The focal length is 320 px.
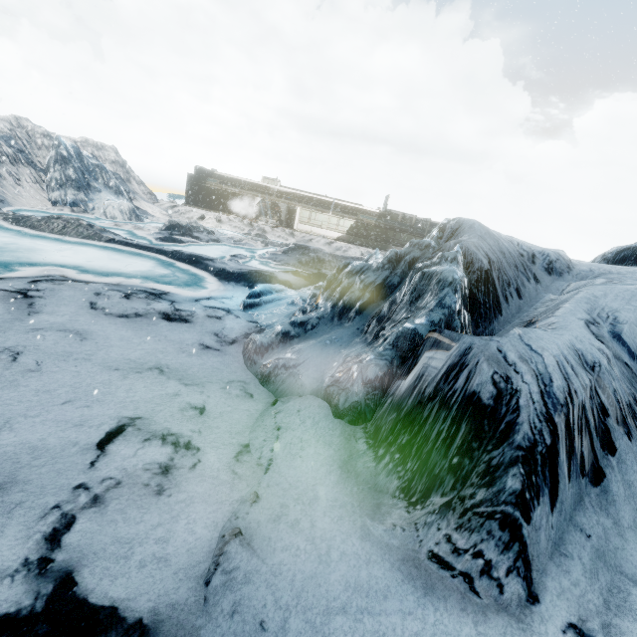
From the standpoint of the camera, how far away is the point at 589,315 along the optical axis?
606 cm

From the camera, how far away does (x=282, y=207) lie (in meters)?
38.8

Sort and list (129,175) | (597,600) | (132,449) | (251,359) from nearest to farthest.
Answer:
1. (597,600)
2. (132,449)
3. (251,359)
4. (129,175)

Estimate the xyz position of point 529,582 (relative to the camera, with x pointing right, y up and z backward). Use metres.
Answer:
(2.16, -2.72, -3.28)

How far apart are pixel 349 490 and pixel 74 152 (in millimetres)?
36160

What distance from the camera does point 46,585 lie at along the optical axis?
335 cm

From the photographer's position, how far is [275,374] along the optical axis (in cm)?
801

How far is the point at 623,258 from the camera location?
575 inches

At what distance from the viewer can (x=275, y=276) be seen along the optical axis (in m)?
17.3

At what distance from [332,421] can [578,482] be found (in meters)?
3.82

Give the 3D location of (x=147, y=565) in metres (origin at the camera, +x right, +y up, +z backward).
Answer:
(-2.05, -2.97, -3.83)

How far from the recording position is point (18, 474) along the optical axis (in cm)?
450

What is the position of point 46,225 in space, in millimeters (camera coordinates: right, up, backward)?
(-15304, 5232, -17906)

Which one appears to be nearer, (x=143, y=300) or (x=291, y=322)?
(x=291, y=322)

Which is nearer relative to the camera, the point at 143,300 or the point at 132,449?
the point at 132,449

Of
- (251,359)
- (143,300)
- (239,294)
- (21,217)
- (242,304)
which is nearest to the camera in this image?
(251,359)

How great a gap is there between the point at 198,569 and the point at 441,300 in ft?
18.9

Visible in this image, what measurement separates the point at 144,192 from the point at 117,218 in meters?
11.5

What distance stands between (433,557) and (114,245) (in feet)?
68.7

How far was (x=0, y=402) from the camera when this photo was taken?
5.78 metres

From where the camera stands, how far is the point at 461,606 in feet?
10.8

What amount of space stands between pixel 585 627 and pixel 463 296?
510 cm

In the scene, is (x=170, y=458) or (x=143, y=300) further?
(x=143, y=300)
